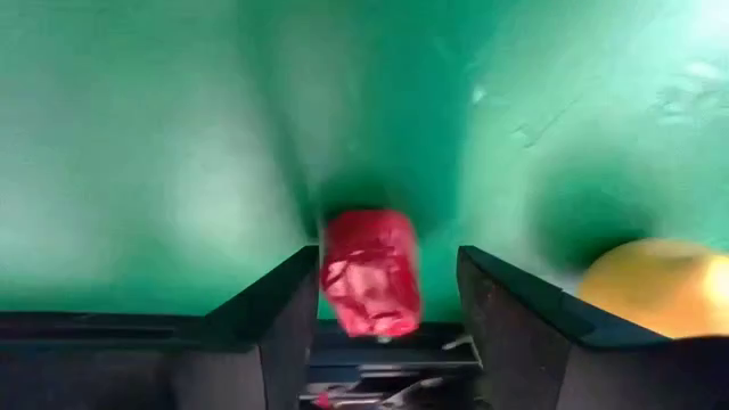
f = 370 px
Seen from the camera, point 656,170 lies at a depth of 106 mm.
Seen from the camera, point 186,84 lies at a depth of 77 mm.
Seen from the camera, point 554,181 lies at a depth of 106 mm.
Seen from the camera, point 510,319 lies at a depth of 78 mm.
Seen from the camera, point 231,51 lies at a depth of 72 mm.
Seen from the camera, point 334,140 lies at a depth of 89 mm.
